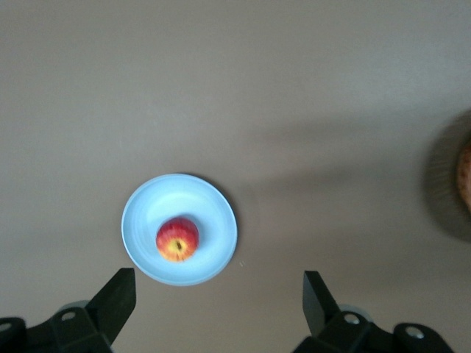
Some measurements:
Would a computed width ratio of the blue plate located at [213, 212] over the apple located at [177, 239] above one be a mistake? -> No.
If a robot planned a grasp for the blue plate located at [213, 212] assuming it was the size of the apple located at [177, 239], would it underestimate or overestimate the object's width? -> Underestimate.
